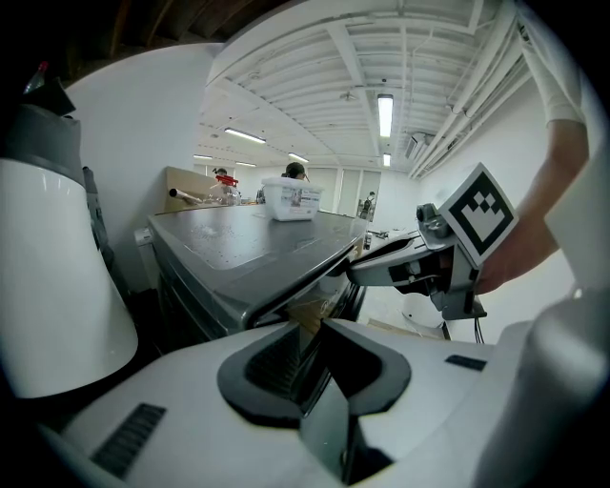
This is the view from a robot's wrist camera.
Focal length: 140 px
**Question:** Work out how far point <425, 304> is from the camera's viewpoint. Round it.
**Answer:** It's 50in away.

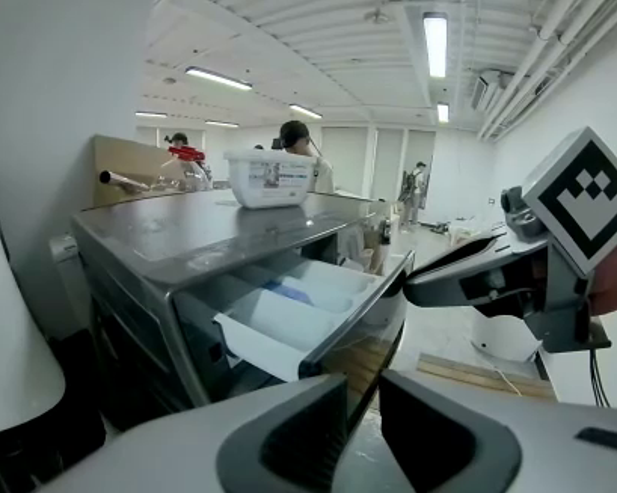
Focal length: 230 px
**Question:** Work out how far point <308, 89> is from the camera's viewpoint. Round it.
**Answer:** It's 157in away.

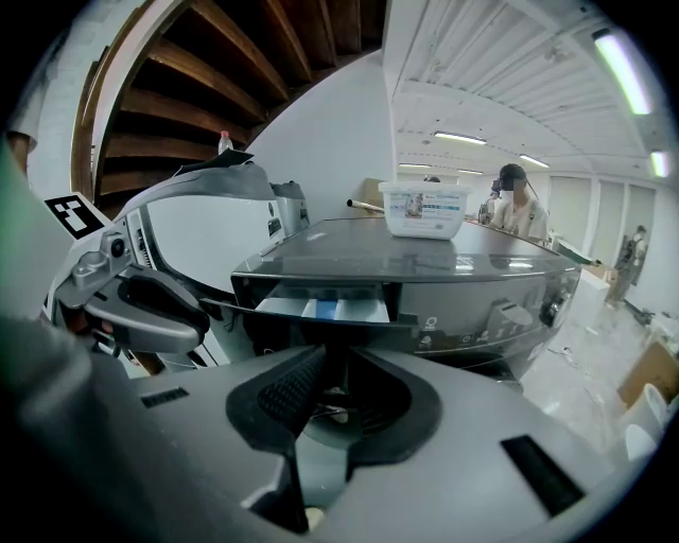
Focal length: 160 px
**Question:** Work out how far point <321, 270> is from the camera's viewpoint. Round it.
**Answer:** It's 7in away.

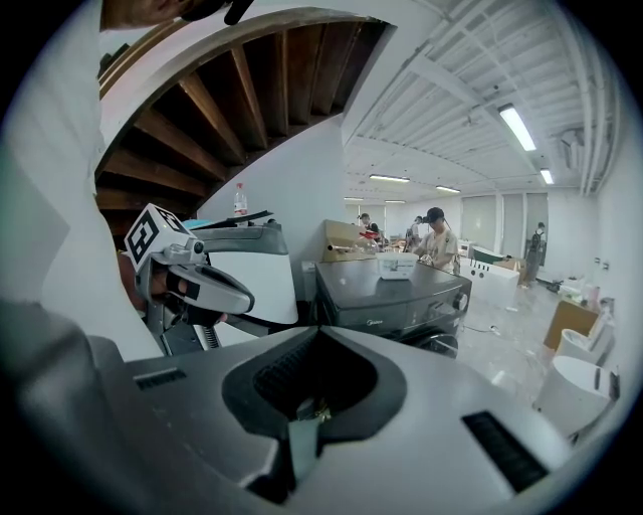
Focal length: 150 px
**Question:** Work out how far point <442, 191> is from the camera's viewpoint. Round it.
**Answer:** It's 164in away.

